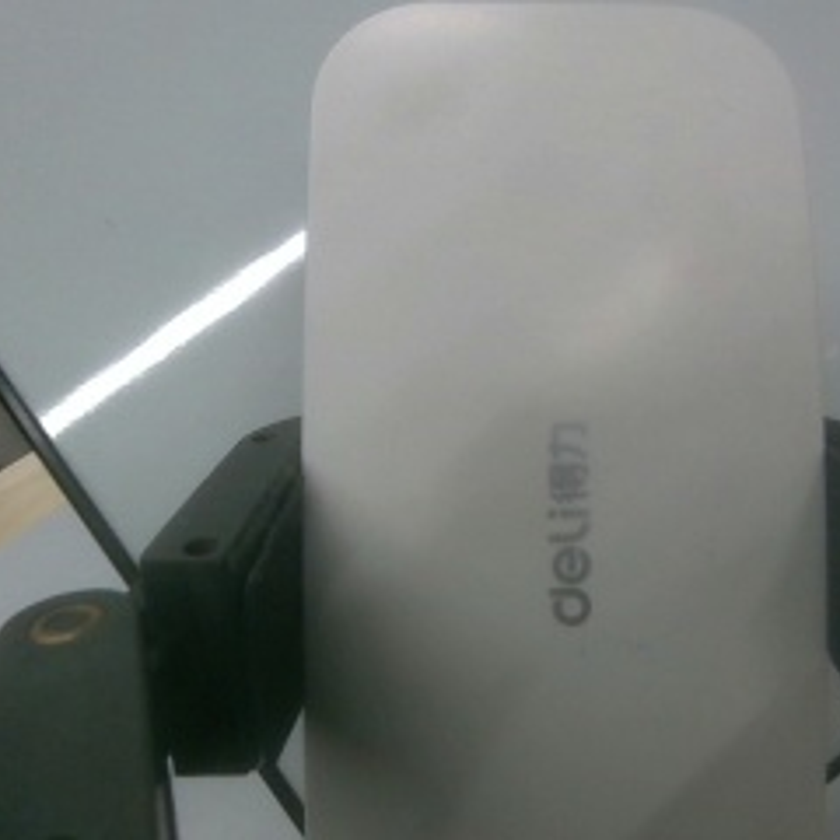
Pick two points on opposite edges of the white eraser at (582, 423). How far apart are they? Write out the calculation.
Real span ≈ 6.1 cm
Edges: (306, 423), (820, 423)
Span in the image = 820 - 306 = 514 px
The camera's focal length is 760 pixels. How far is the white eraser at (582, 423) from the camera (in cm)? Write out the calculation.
Depth = focal length × real span / span in the image = 760 × 6.1 / 514 = 9.0 cm
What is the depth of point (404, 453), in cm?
8.8
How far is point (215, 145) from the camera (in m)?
0.132
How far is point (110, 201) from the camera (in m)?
0.130
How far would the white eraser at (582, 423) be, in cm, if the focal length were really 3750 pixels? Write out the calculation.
Depth = focal length × real span / span in the image = 3750 × 6.1 / 514 = 44.5 cm
